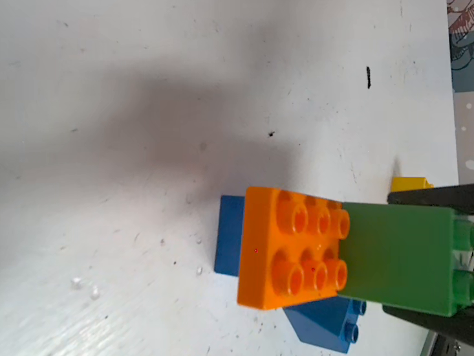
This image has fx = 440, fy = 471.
true width of the green brick at column 403, row 244 (cm) = 3.8
